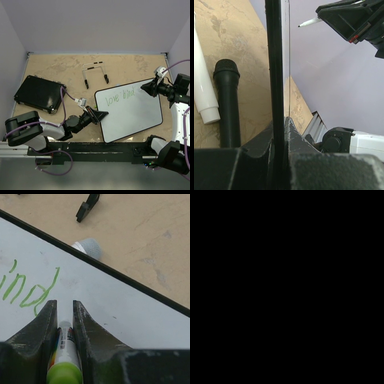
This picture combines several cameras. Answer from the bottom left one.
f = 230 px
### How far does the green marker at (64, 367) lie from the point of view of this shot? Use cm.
Around 7.7 centimetres

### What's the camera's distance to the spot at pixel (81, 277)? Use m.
Around 0.234 metres

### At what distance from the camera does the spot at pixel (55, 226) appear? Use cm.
Around 43.0 centimetres

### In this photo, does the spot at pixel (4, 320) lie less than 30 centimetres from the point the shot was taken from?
Yes

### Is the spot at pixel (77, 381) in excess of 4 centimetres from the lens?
Yes

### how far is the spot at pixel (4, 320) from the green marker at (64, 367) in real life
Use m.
Around 0.179 metres

